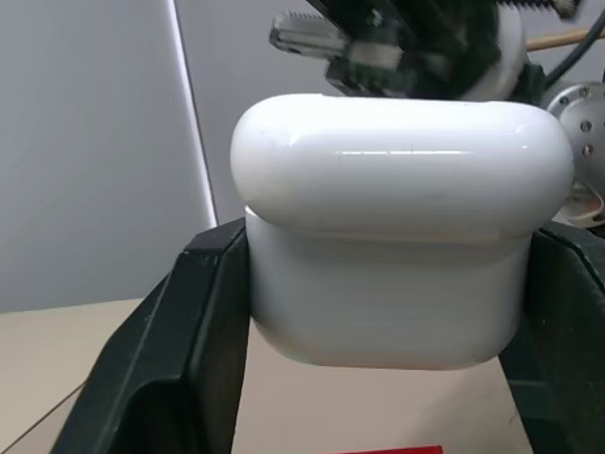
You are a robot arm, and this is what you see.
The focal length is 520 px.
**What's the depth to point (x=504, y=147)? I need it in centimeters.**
The estimated depth of point (x=504, y=147) from the camera is 7.1 centimeters.

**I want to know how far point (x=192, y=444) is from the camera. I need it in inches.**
Relative to the camera, point (x=192, y=444) sits at a depth of 2.6 inches.

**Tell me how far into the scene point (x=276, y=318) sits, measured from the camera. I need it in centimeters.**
Point (x=276, y=318) is at a depth of 9.0 centimeters.

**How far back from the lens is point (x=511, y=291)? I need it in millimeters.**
Along the camera's viewing axis, point (x=511, y=291) is 86 millimeters out.

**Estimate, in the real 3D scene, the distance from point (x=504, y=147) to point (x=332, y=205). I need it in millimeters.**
The Euclidean distance from point (x=504, y=147) to point (x=332, y=205) measures 26 millimeters.

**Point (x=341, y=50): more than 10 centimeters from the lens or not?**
Yes.

